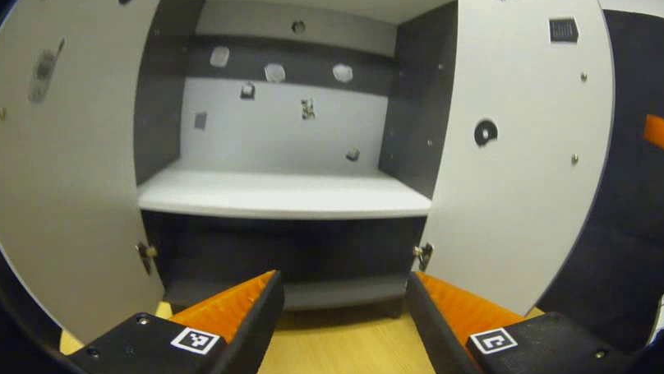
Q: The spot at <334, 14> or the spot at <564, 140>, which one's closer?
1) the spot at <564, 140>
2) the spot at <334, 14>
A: 1)
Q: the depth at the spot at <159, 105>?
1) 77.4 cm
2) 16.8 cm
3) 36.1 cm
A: 3)
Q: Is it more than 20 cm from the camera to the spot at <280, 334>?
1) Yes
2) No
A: 1)
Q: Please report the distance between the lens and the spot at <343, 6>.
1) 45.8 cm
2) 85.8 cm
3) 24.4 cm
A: 1)
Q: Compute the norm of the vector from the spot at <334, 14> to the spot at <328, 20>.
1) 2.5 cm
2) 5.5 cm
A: 1)
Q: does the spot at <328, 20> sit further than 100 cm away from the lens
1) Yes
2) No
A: 2)
